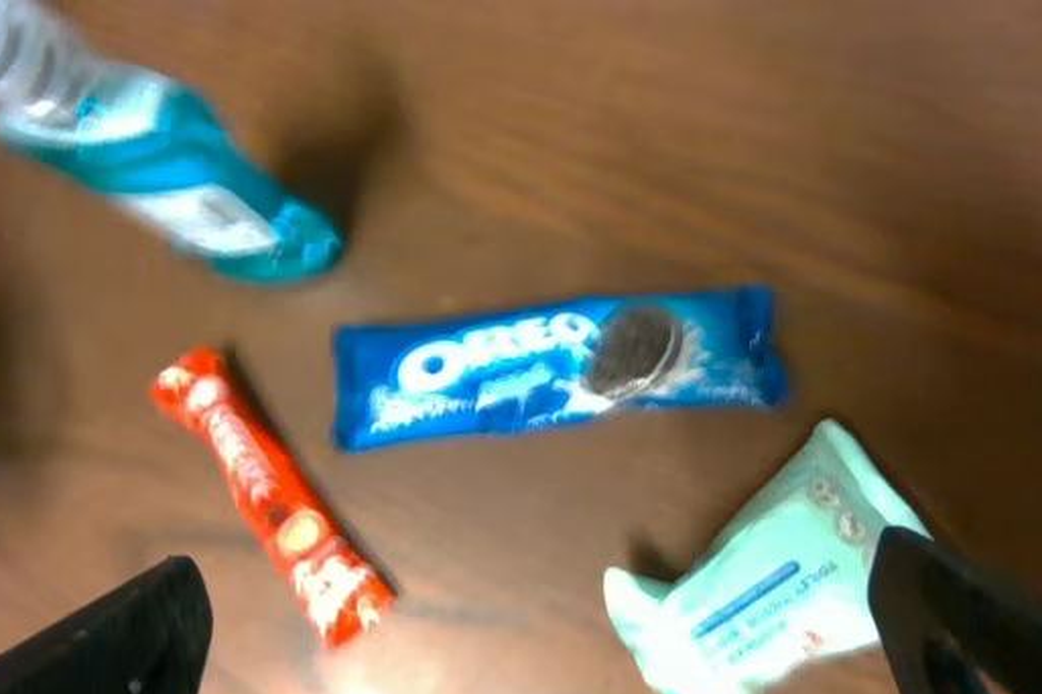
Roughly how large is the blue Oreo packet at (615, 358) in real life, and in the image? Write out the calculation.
Real size ≈ 19.2 cm
Edge pixels: (338, 387), (771, 342)
Apparent size = sqrt((771 - 338)^2 + (387 - 342)^2) = 435 px
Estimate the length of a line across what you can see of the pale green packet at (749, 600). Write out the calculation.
Real size ≈ 12.7 cm
Edge pixels: (642, 675), (899, 497)
Apparent size = sqrt((899 - 642)^2 + (675 - 497)^2) = 313 px
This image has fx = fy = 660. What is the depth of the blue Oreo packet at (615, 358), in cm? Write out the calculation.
Distance from the camera = focal length * real size / apparent size = 660 * 19.2 / 435 = 29.1 cm
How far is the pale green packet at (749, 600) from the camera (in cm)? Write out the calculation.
Distance from the camera = focal length * real size / apparent size = 660 * 12.7 / 313 = 26.8 cm
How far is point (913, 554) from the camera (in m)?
0.086
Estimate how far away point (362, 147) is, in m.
0.358
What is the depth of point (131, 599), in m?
0.079
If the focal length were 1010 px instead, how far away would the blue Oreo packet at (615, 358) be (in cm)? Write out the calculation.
Distance from the camera = focal length * real size / apparent size = 1010 * 19.2 / 435 = 44.6 cm
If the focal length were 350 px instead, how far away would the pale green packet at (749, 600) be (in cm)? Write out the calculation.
Distance from the camera = focal length * real size / apparent size = 350 * 12.7 / 313 = 14.2 cm
